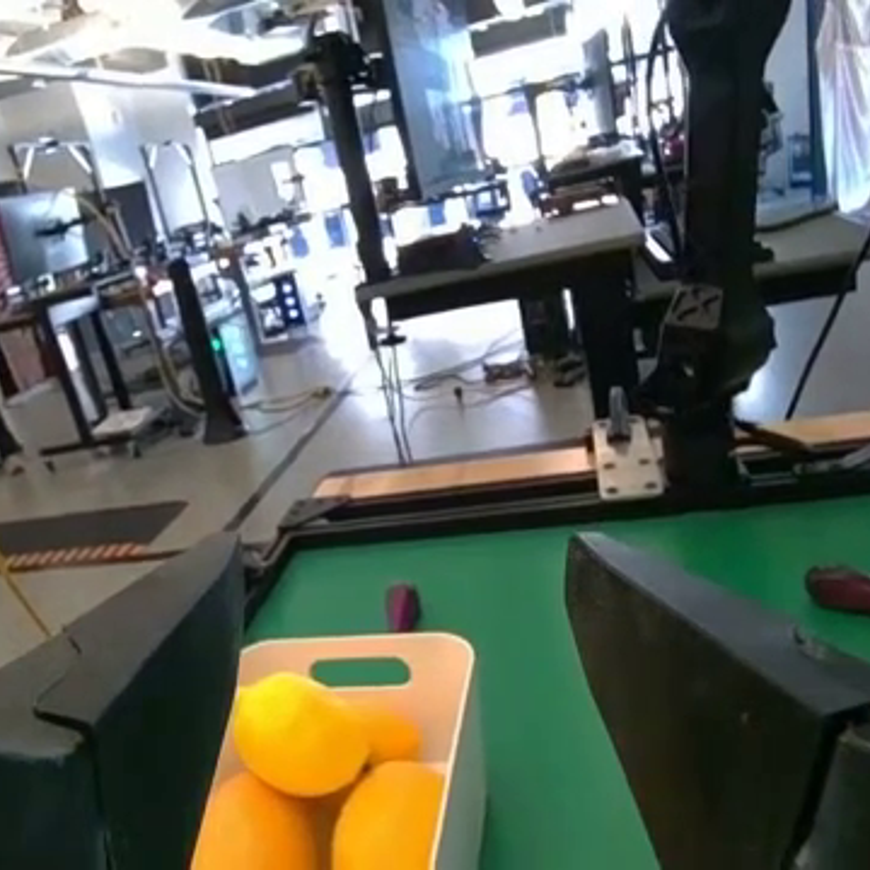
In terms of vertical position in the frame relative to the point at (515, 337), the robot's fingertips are further down.
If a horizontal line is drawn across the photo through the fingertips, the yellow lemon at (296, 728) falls below it.
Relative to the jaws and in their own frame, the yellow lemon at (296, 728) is 31 mm to the left, 184 mm down and 188 mm forward.
